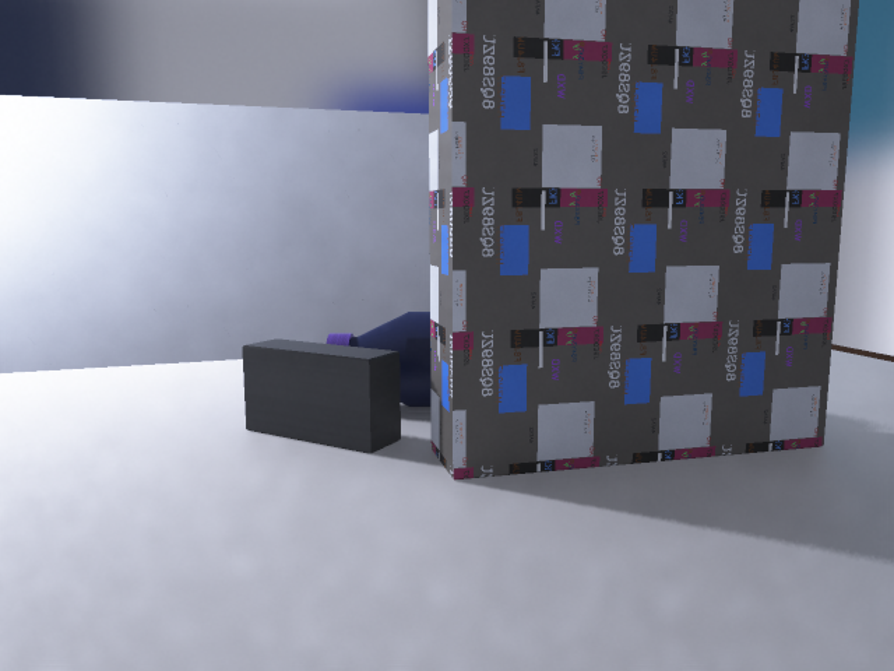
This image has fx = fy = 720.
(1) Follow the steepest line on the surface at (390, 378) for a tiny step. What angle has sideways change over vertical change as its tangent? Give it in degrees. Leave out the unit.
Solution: 0
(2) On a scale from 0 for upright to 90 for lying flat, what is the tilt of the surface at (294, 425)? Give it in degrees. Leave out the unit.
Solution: 0
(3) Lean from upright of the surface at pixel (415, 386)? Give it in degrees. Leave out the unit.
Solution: 23
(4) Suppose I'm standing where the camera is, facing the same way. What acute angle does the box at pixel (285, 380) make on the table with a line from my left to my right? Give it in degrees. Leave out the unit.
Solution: 30
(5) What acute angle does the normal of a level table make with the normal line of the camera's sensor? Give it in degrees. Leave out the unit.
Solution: 81
